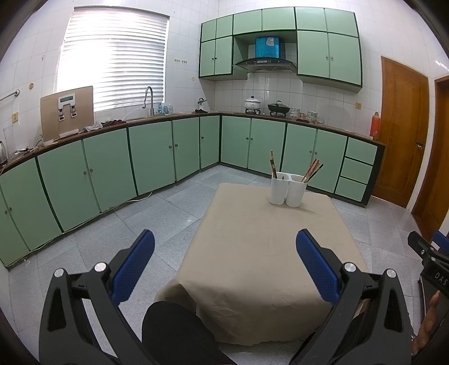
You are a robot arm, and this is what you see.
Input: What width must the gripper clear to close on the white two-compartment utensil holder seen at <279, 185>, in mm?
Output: Approx. 71 millimeters
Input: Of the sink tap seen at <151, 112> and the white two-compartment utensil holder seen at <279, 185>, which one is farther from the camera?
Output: The sink tap
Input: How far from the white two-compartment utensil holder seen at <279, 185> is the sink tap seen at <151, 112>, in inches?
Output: Approx. 72.5 inches
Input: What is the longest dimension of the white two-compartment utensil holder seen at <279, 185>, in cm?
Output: Approx. 13.9 centimeters
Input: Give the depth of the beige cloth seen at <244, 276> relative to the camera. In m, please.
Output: Approx. 0.395 meters
